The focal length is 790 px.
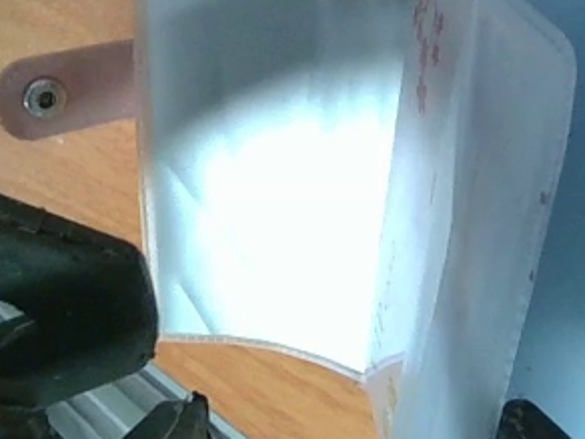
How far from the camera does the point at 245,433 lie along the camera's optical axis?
0.23m

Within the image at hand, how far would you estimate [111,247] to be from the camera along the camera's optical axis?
3.84 inches

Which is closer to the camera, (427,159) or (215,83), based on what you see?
(427,159)

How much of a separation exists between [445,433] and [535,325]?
23 mm

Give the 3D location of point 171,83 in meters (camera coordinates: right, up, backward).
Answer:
(-0.025, 0.028, -0.161)

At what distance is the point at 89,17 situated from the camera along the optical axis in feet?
0.76

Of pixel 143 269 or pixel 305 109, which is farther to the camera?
pixel 305 109

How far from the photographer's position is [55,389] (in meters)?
0.11

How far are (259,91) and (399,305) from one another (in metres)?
0.05

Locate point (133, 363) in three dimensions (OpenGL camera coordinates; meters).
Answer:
(-0.020, -0.018, -0.105)

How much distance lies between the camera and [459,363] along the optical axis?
0.11 m

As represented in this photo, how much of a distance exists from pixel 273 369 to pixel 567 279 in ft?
0.35

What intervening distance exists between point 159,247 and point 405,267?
6.6 cm

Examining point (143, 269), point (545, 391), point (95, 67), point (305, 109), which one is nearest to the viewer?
point (143, 269)

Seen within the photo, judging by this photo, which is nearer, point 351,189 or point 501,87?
point 501,87

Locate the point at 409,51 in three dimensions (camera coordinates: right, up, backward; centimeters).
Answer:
(2.0, 2.9, -13.2)

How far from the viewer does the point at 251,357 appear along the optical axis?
0.21 m

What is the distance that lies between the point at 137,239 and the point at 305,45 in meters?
0.12

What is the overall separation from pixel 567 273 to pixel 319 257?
0.06m

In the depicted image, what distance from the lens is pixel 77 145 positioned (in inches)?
10.36

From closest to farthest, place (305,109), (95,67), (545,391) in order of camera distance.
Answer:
(545,391), (305,109), (95,67)

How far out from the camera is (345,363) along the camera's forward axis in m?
0.17

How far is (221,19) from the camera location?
15.2cm
